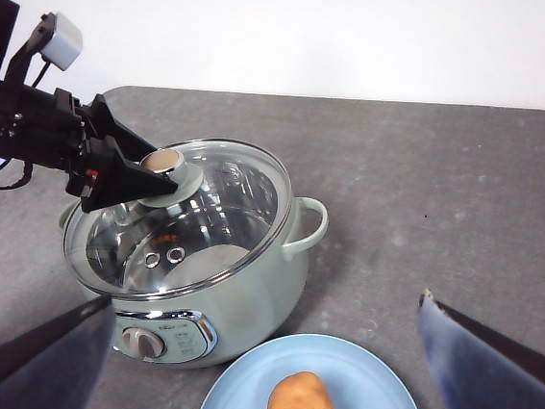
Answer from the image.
if the hand moves 0.12 m straight ahead, does it still fall short of the plate at (385, 397)
Answer yes or no.
Yes
What is the fingertip distance to the steamer at (242, 282)?
0.255 m
Tell me how far the end effector's fingertips are from the potato at (304, 405).
0.256 m
which direction should the robot hand go, and how much, to face the plate at (385, 397) straight on
Right by 0.109 m and down by 0.224 m
